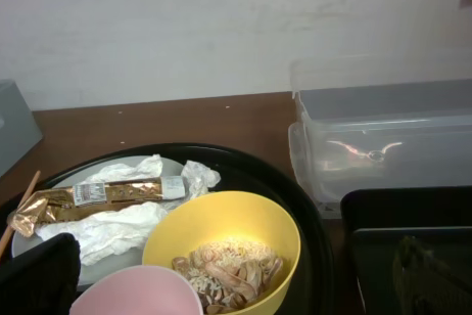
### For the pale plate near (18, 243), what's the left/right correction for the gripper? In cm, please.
left 21 cm

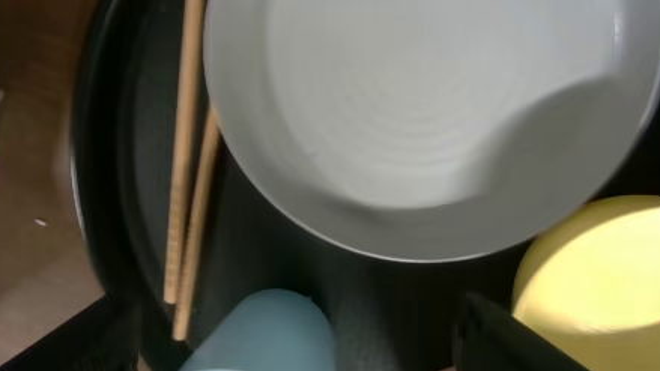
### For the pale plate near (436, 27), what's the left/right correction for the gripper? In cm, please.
right 6 cm

